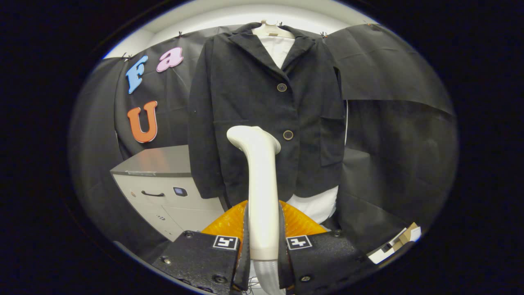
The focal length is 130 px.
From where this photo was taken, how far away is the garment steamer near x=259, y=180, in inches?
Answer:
That's 5.0 inches.
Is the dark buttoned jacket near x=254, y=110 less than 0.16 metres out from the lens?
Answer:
no
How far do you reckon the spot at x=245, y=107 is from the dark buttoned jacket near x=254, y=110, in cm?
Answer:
Roughly 2.1 centimetres.
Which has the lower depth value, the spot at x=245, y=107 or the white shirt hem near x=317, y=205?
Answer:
That's the spot at x=245, y=107.
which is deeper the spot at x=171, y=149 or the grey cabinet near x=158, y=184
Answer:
That would be the spot at x=171, y=149.
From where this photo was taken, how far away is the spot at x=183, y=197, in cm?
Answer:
Maybe 33.5 centimetres.
